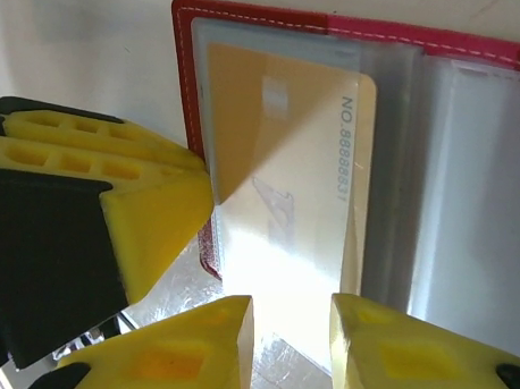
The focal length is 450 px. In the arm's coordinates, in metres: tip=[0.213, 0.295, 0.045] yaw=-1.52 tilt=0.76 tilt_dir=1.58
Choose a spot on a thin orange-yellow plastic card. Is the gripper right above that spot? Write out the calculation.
Thin orange-yellow plastic card: pixel (288, 169)
Spot straight below the gripper: (353, 269)
Offset right in the image ≈ -0.022 m
Offset up in the image ≈ 0.019 m
Image right, in the arm's axes = (cos(yaw), sin(yaw)) = (cos(-1.52), sin(-1.52)) = (0.051, -0.999)
Image up, in the arm's axes = (-sin(yaw), cos(yaw)) = (0.999, 0.051)
Move = offset right × image right + offset up × image up = -0.022 × (0.051, -0.999) + 0.019 × (0.999, 0.051) = (0.018, 0.023) m
New position = tip + move = (0.213, 0.295) + (0.018, 0.023) = (0.231, 0.318) m
Distance to move = √(0.018² + 0.023²) = 0.029 m
Lined up (within 0.02 m)? 0.029 ≥ 0.02, so no
